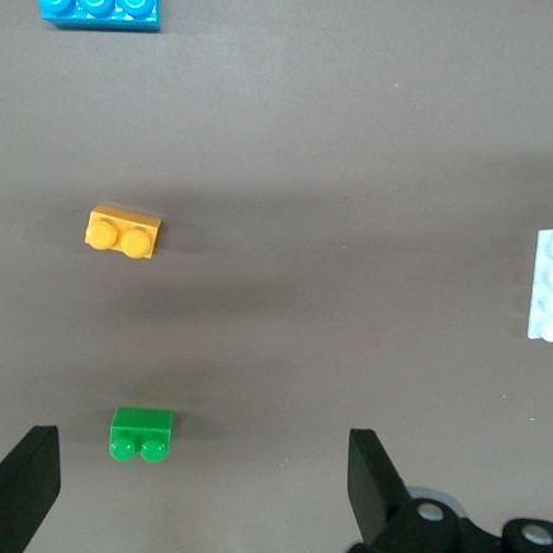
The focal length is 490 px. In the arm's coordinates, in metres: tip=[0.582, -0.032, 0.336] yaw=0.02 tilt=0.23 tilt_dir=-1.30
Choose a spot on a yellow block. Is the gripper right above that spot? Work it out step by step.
Yellow block: pixel (122, 230)
Spot straight below the gripper: (206, 213)
Error right in the picture ≈ -0.077 m
Error up in the picture ≈ -0.004 m
Picture right, in the arm's axes = (cos(yaw), sin(yaw)) = (cos(0.02), sin(0.02)) = (1.000, 0.020)
Picture up, in the arm's axes = (-sin(yaw), cos(yaw)) = (-0.020, 1.000)
Move = error right * picture right + error up * picture up = -0.077 * (1.000, 0.020) + (-0.004) * (-0.020, 1.000) = (-0.077, -0.006) m
New position = tip + move = (0.582, -0.032) + (-0.077, -0.006) = (0.505, -0.038) m
Length of the move = sqrt((-0.077)^2 + (-0.006)^2) = 0.077 m
Lined up (within 0.02 m)? 0.077 >= 0.02, so no
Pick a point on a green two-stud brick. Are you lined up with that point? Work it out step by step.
Green two-stud brick: pixel (138, 431)
Spot straight below the gripper: (206, 213)
Error right in the picture ≈ -0.079 m
Error up in the picture ≈ -0.220 m
Picture right, in the arm's axes = (cos(yaw), sin(yaw)) = (cos(0.02), sin(0.02)) = (1.000, 0.020)
Picture up, in the arm's axes = (-sin(yaw), cos(yaw)) = (-0.020, 1.000)
Move = error right * picture right + error up * picture up = -0.079 * (1.000, 0.020) + (-0.220) * (-0.020, 1.000) = (-0.075, -0.222) m
New position = tip + move = (0.582, -0.032) + (-0.075, -0.222) = (0.507, -0.254) m
Length of the move = sqrt((-0.075)^2 + (-0.222)^2) = 0.234 m
Lined up (within 0.02 m)? 0.234 >= 0.02, so no
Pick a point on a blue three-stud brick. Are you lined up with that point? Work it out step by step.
Blue three-stud brick: pixel (90, 1)
Spot straight below the gripper: (206, 213)
Error right in the picture ≈ -0.086 m
Error up in the picture ≈ 0.187 m
Picture right, in the arm's axes = (cos(yaw), sin(yaw)) = (cos(0.02), sin(0.02)) = (1.000, 0.020)
Picture up, in the arm's axes = (-sin(yaw), cos(yaw)) = (-0.020, 1.000)
Move = error right * picture right + error up * picture up = -0.086 * (1.000, 0.020) + 0.187 * (-0.020, 1.000) = (-0.090, 0.185) m
New position = tip + move = (0.582, -0.032) + (-0.090, 0.185) = (0.492, 0.153) m
Length of the move = sqrt((-0.090)^2 + 0.185^2) = 0.206 m
Lined up (within 0.02 m)? 0.206 >= 0.02, so no
